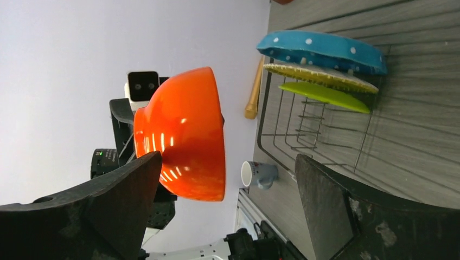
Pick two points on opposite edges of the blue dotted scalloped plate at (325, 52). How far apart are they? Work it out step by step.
Actual size ~ 16.6 cm
Opposite edges: (261, 40), (385, 61)
Size in pixels = sqrt((385 - 261)**2 + (61 - 40)**2) = 126 px
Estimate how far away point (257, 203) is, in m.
0.77
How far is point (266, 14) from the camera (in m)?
0.84
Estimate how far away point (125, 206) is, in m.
0.10
